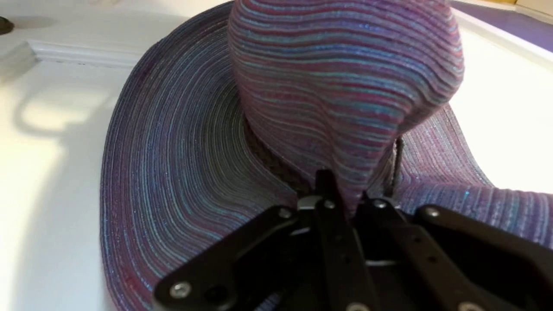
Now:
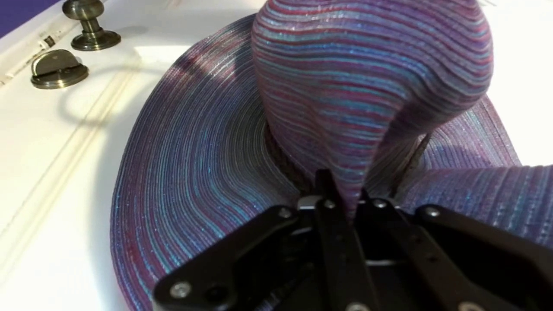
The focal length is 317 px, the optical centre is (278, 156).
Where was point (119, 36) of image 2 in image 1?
[11, 25]
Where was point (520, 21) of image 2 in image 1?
[484, 71]
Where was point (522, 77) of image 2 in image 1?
[492, 131]
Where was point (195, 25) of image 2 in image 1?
[123, 27]
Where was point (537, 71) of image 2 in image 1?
[506, 126]
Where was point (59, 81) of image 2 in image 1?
out of view
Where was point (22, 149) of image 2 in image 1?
out of view
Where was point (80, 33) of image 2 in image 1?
out of view
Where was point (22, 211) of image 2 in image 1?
out of view
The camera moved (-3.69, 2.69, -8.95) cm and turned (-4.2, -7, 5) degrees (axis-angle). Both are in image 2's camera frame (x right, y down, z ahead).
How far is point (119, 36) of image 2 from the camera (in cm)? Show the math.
In image 1: (11, 25)
Lens distortion: small
With the camera's turn undone = (11, 25) rotated by (4.2, 7, -5) degrees = (55, 31)
Disparity in x = 55 − 119 = -64 px
Pixels from centre = 55 − 278 = -223 px
Depth = (focal length × move right − pixels from centre × move ahead) / disparity = (317 × (-3.69) − (-223) × (-8.95)) / (-64) = (-1169.73 − 1995.85) / (-64) = -3165.58 / (-64) = 49.5 cm
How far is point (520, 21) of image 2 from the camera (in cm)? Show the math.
In image 1: (484, 71)
Lens distortion: small
With the camera's turn undone = (484, 71) rotated by (4.2, 7, -5) degrees = (540, 14)
Disparity in x = 540 − 520 = 20 px
Pixels from centre = 540 − 278 = 262 px
Depth = (focal length × move right − pixels from centre × move ahead) / disparity = (317 × (-3.69) − 262 × (-8.95)) / 20 = (-1169.73 − (-2344.9)) / 20 = 1175.17 / 20 = 58.8 cm
